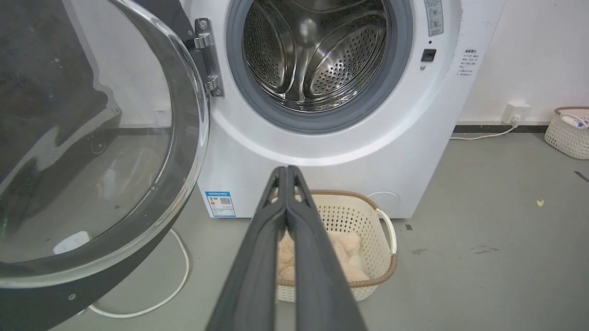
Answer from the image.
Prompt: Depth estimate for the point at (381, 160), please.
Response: approximately 53.1 cm

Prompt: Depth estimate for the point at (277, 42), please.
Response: approximately 73.2 cm

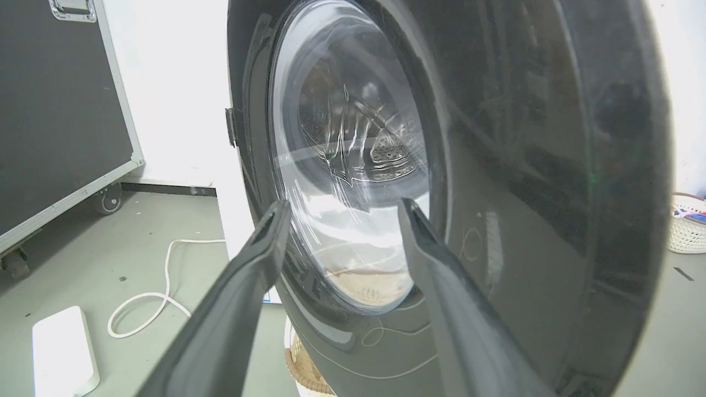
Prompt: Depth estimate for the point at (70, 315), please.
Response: approximately 60.8 cm

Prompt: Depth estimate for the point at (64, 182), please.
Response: approximately 79.6 cm

